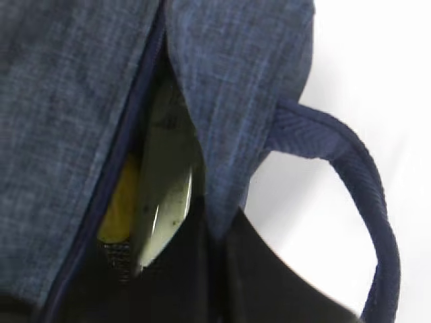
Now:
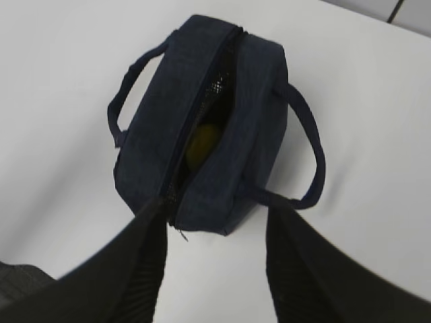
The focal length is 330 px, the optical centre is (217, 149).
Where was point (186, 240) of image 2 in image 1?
hidden
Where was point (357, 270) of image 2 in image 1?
on the gripper
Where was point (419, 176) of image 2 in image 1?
out of view
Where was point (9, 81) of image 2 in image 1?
out of view
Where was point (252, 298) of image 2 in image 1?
out of view
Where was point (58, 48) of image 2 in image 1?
out of view
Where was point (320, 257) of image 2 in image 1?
on the gripper
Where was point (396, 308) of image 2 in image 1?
on the gripper
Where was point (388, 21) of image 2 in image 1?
out of view
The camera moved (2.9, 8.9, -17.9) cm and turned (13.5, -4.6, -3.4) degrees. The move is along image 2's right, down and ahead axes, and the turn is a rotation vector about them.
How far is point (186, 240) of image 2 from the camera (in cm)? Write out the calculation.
In image 1: hidden, so can't triangulate
Depth by eye ≈ 46.9 cm
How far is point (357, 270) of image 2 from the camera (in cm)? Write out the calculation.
In image 1: it moves with the camera, so can't triangulate
Depth by eye ≈ 7.5 cm
